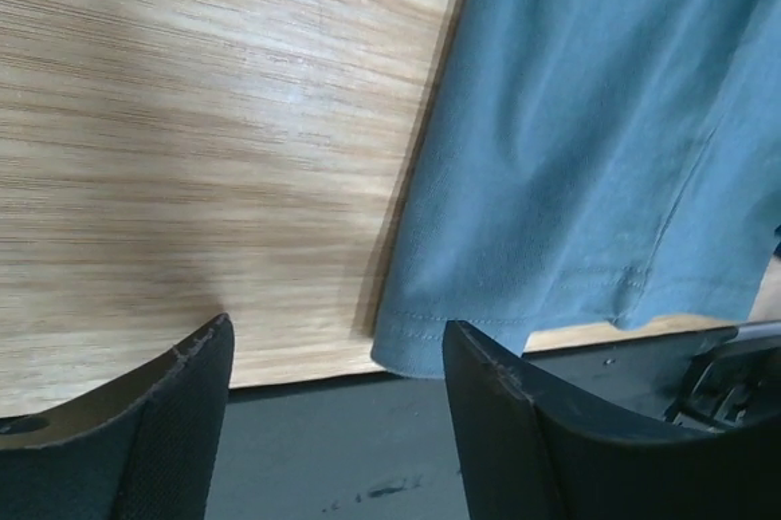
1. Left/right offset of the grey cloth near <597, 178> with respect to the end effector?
right 8.4 cm
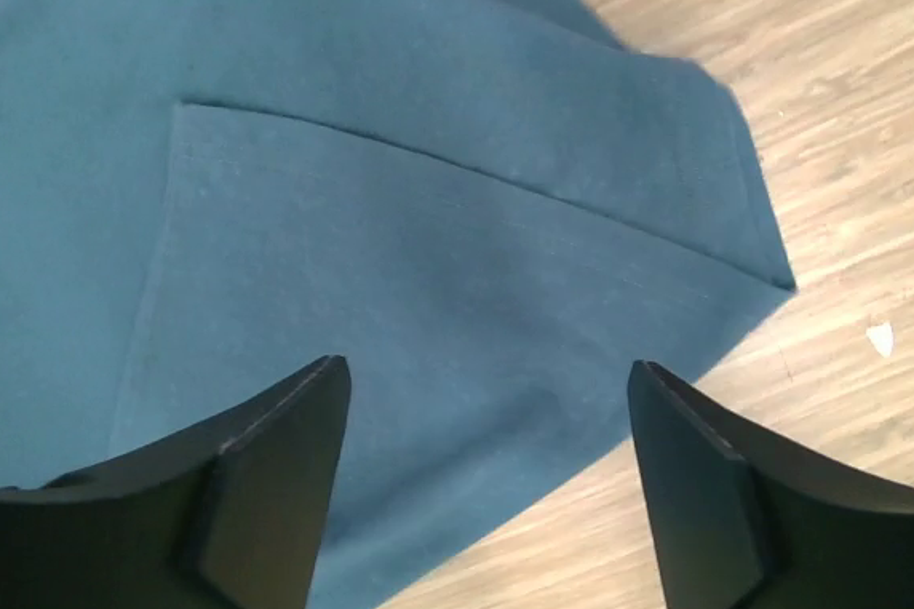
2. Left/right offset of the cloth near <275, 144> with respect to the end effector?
left 8.9 cm
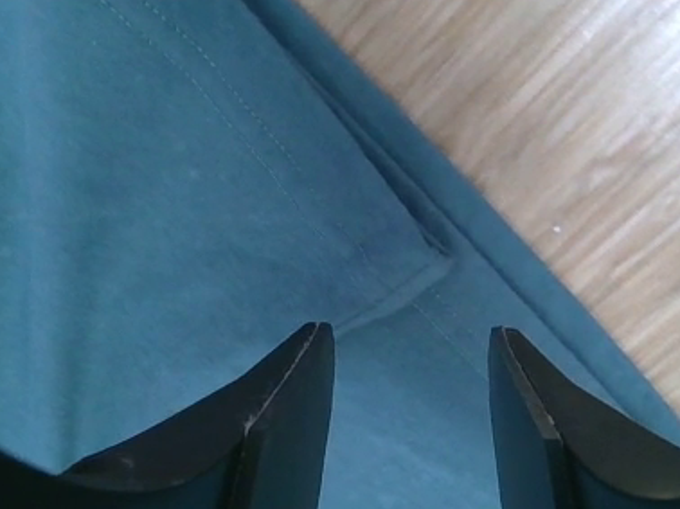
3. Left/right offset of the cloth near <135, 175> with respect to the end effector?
left 6.9 cm
